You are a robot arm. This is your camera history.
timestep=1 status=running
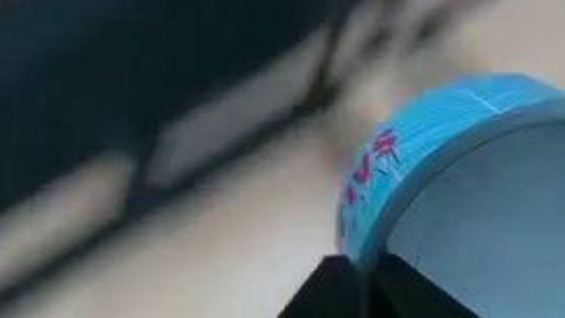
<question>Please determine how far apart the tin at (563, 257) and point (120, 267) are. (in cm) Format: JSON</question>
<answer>{"value_cm": 31.7}</answer>
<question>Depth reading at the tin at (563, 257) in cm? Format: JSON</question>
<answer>{"value_cm": 12.0}</answer>
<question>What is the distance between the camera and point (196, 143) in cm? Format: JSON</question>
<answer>{"value_cm": 41.1}</answer>
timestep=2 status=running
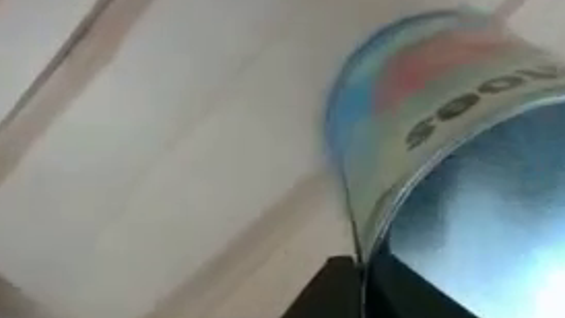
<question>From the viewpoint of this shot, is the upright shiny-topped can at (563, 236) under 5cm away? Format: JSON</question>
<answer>{"value": false}</answer>
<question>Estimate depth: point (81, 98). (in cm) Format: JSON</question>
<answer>{"value_cm": 19.9}</answer>
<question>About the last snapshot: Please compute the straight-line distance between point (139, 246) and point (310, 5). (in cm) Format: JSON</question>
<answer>{"value_cm": 9.3}</answer>
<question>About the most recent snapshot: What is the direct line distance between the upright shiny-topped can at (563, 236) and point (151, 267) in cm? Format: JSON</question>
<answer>{"value_cm": 13.6}</answer>
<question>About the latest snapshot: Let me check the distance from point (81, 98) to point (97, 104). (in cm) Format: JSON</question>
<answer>{"value_cm": 0.5}</answer>
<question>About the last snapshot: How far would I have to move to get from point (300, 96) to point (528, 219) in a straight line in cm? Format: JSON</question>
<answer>{"value_cm": 9.3}</answer>
